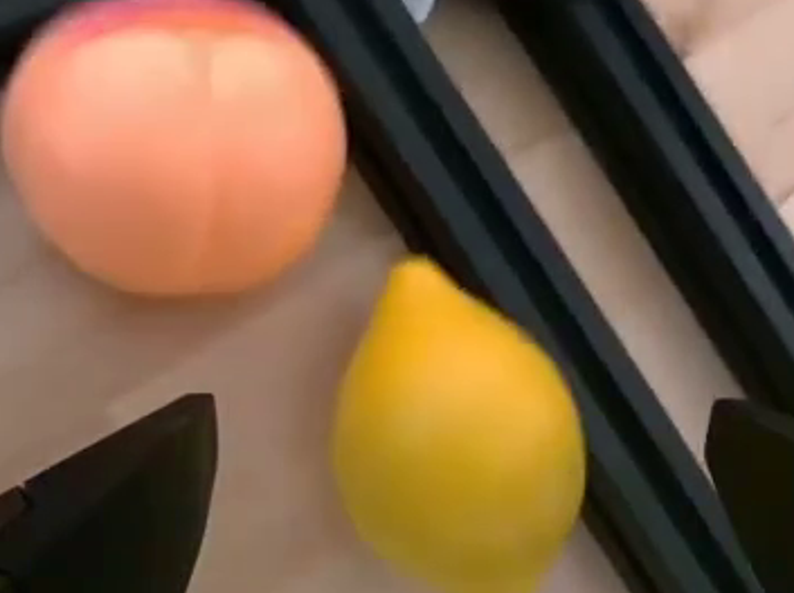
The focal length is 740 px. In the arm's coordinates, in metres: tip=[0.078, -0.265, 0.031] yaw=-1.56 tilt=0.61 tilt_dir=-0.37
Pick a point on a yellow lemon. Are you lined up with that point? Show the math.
Yellow lemon: at (459, 445)
Where the gripper would land, going straight down: (435, 431)
Offset right in the picture ~ 0.004 m
Offset up in the picture ~ -0.002 m
Picture right, in the arm's axes = (cos(yaw), sin(yaw)) = (cos(-1.56), sin(-1.56)) = (0.011, -1.000)
Picture up, in the arm's axes = (-sin(yaw), cos(yaw)) = (1.000, 0.011)
Move = offset right * picture right + offset up * picture up = 0.004 * (0.011, -1.000) + (-0.002) * (1.000, 0.011) = (-0.002, -0.004) m
Target = tip + move = (0.078, -0.265) + (-0.002, -0.004) = (0.076, -0.269) m
Distance to move = sqrt((-0.002)**2 + (-0.004)**2) = 0.004 m
Lined up (within 0.02 m)? 0.004 < 0.02, so yes
